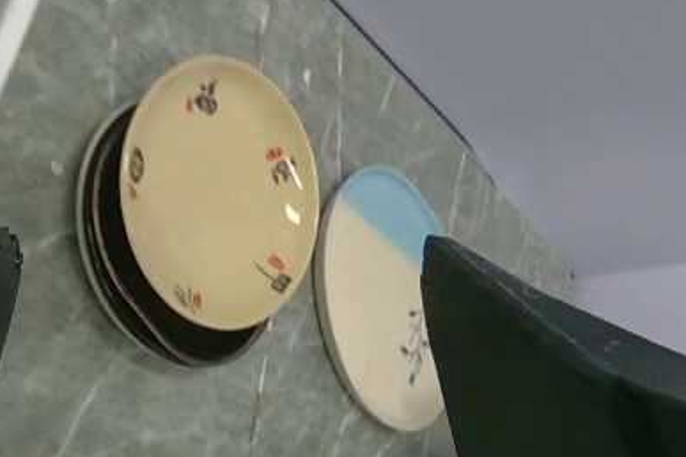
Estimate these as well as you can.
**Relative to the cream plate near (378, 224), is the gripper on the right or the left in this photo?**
left

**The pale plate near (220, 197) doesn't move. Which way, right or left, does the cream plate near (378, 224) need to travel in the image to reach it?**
left

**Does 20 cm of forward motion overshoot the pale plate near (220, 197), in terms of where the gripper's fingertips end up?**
yes

